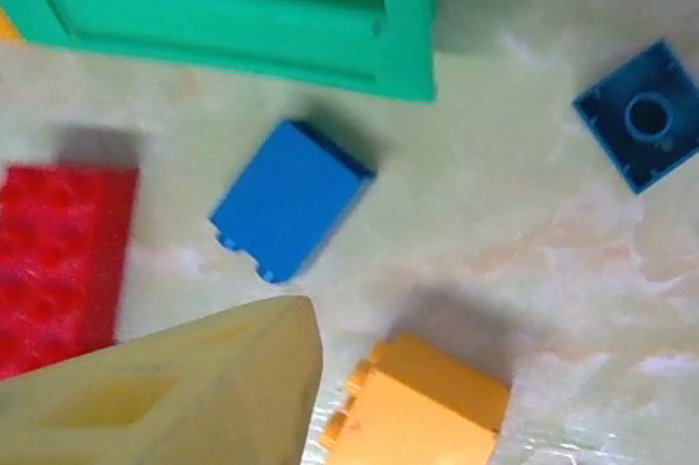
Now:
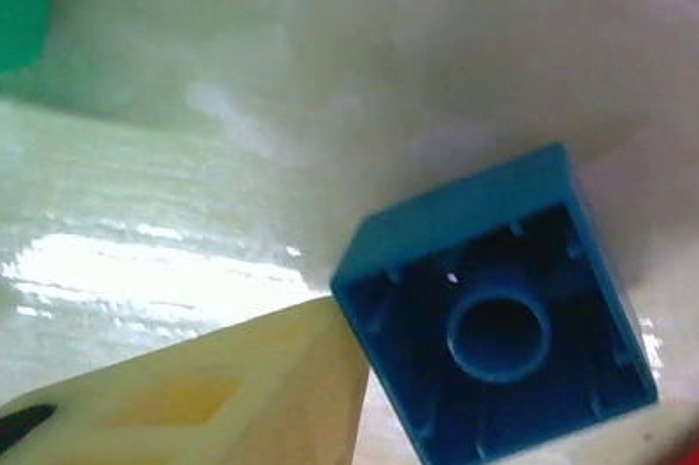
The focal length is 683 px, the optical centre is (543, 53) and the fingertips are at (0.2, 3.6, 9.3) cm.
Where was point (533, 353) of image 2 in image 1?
[665, 126]
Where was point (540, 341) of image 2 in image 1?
[667, 119]
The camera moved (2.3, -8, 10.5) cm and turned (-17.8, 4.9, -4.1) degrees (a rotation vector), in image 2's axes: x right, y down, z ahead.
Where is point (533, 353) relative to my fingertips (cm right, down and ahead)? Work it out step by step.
In image 1: (665, 126)
Lens distortion: small
With the camera's turn undone = (665, 126) rotated by (17.8, -4.9, 4.1) degrees = (608, -81)
Disparity in y = -81 - 353 = -434 px
Pixels from centre = -81 - 53 = -134 px
Depth = (focal length * move down - pixels from centre * move ahead) / disparity = (683 * (-8) - (-134) * 10.5) / (-434) = (-5464 - (-1407)) / (-434) = -4057 / (-434) = 9.3 cm
Right of the camera = (x - centre x) * depth / focal length = (533 - 543) * 9.3 / 683 = -0.1 cm
Down from the camera = (y - centre y) * depth / focal length = (353 - 53) * 9.3 / 683 = 4.1 cm
Offset = (right, down, depth) - fingertips = (-0.1, 4.1, 9.3) - (0.2, 3.6, 9.3) = (-0.3, 0.5, 0.0) cm
Between the fingers? yes
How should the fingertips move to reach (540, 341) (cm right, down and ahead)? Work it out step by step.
In image 1: (667, 119)
Lens distortion: small
With the camera's turn undone = (667, 119) rotated by (17.8, -4.9, 4.1) degrees = (611, -88)
Disparity in y = -88 - 341 = -429 px
Pixels from centre = -88 - 53 = -141 px
Depth = (focal length * move down - pixels from centre * move ahead) / disparity = (683 * (-8) - (-141) * 10.5) / (-429) = (-5464 - (-1480.5)) / (-429) = -3983.5 / (-429) = 9.3 cm
Right of the camera = (x - centre x) * depth / focal length = (540 - 543) * 9.3 / 683 = 0.0 cm
Down from the camera = (y - centre y) * depth / focal length = (341 - 53) * 9.3 / 683 = 3.9 cm
Offset = (right, down, depth) - fingertips = (0.0, 3.9, 9.3) - (0.2, 3.6, 9.3) = (-0.2, 0.3, 0.0) cm
Between the fingers? yes
